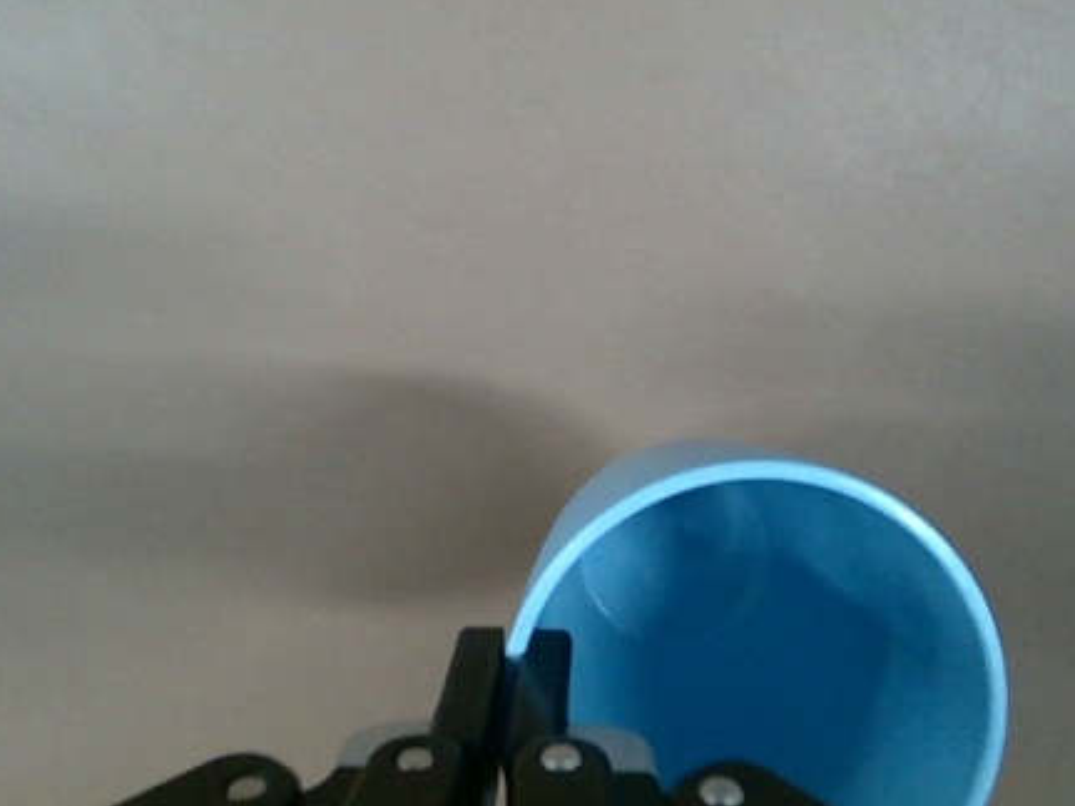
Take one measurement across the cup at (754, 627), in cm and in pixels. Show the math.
True span ≈ 7.3 cm
Edges: (538, 560), (1008, 707)
Span in pixels = √((1008 - 538)² + (707 - 560)²) = 492 px
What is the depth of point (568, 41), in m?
0.291
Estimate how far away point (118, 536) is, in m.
0.309
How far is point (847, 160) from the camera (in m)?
0.303
